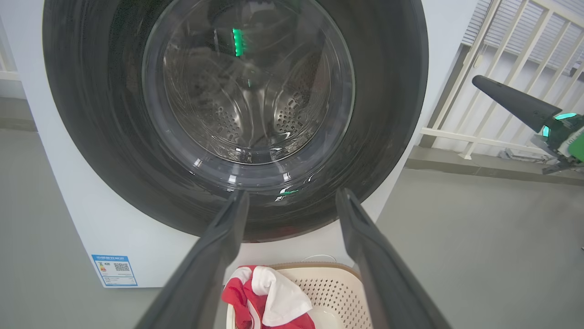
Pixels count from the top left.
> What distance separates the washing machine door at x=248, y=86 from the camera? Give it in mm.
366 mm
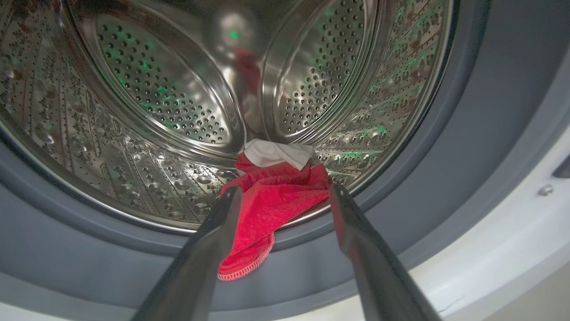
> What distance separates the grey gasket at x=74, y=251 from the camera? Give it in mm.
161 mm
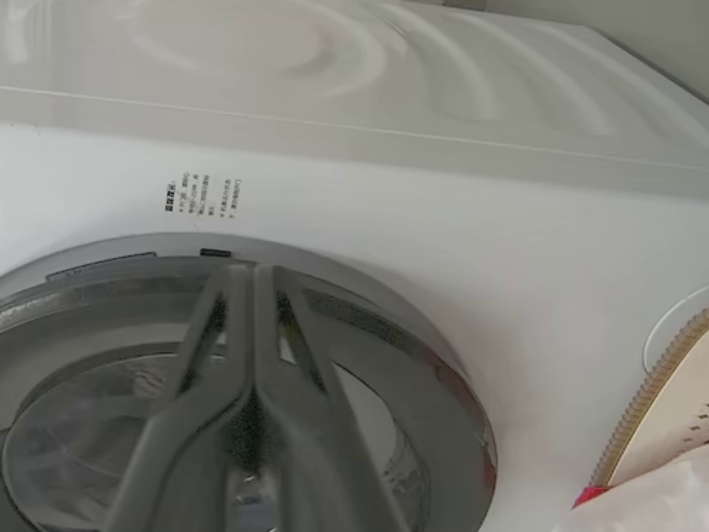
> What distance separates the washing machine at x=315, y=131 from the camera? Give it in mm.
466 mm
